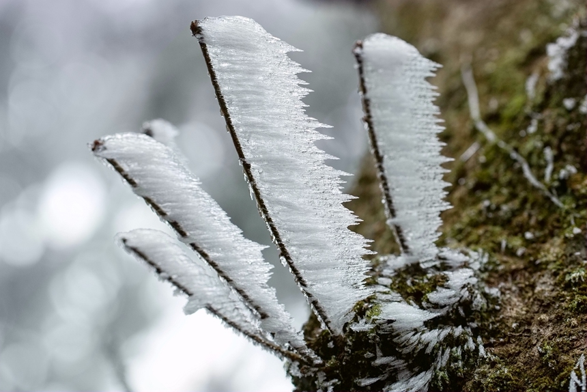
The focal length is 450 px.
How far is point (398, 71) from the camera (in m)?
0.123
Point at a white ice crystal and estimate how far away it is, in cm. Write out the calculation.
Position in the image: (287, 164)
Edge pixels: (224, 16), (350, 317)
Size in pixels = sqrt((350 - 224)^2 + (317 - 16)^2) = 326 px
Actual size ≈ 8.0 cm
Depth = focal length * actual size / size in pixels = 450 * 8.0 / 326 = 11.0 cm
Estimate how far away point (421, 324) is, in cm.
11.9
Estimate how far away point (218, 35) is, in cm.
10.2
